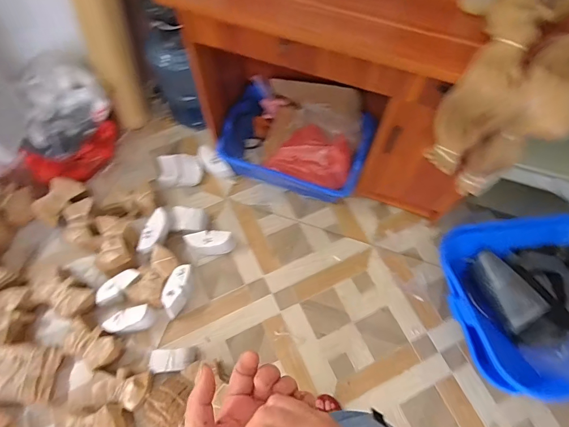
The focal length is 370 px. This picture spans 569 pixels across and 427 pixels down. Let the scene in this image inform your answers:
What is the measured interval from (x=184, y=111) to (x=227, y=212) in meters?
0.465

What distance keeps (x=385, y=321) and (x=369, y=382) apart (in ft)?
0.689

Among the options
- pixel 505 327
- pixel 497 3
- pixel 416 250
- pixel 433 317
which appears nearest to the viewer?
pixel 497 3

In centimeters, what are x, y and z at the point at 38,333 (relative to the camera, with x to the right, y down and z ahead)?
(-85.6, 41.9, 129.8)

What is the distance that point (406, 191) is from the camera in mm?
1299

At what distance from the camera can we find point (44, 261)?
4.578ft

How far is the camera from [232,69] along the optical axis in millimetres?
1399

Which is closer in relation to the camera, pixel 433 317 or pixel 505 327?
pixel 505 327

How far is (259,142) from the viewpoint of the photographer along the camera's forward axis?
154.6cm

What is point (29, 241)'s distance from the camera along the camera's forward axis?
1.357 metres

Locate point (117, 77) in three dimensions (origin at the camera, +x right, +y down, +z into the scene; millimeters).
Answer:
(-645, -524, 1439)

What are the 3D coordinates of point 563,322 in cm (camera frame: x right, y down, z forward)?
(87.8, 34.3, 117.3)

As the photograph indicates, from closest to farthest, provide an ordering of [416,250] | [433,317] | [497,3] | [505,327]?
1. [497,3]
2. [505,327]
3. [433,317]
4. [416,250]

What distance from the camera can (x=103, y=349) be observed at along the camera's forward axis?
1.185 meters

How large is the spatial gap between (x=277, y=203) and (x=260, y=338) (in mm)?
538

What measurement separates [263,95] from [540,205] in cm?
113.6

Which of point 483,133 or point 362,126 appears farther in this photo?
point 362,126

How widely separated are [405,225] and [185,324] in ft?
3.009

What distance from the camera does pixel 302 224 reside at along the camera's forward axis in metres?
1.454

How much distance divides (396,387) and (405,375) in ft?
0.170

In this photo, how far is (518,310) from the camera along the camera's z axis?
3.918 ft

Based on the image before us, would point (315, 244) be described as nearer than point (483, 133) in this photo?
No

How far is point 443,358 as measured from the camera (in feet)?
4.159
